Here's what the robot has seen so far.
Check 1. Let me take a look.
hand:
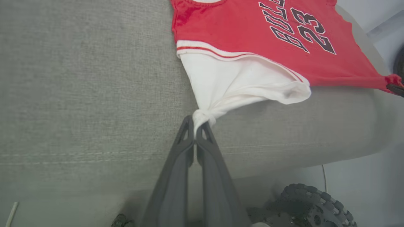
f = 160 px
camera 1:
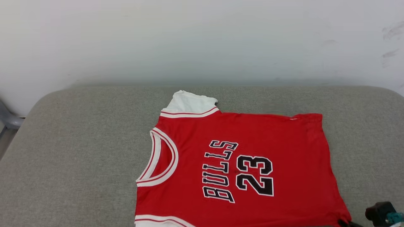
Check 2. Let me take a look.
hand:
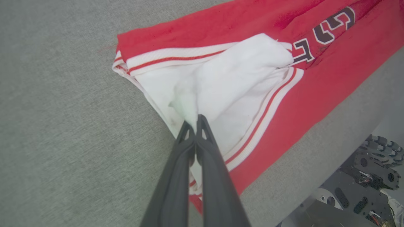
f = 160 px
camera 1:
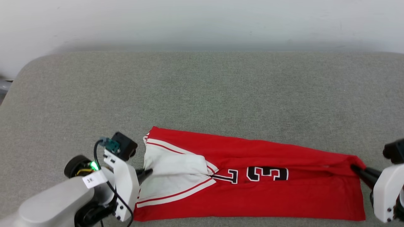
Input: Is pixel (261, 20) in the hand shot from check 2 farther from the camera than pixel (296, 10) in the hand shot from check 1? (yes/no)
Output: no
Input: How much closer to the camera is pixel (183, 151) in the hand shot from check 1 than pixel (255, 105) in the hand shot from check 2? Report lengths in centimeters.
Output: 9.1 centimeters
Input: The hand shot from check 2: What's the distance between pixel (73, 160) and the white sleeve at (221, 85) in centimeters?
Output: 15.6 centimeters
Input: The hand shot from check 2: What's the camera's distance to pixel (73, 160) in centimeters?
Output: 13.8 centimeters
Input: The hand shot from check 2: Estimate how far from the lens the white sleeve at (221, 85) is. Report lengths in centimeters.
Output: 15.2 centimeters
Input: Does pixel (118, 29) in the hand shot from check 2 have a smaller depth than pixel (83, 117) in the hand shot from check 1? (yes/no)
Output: no
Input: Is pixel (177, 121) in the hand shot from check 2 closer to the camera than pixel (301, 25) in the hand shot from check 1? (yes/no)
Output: yes
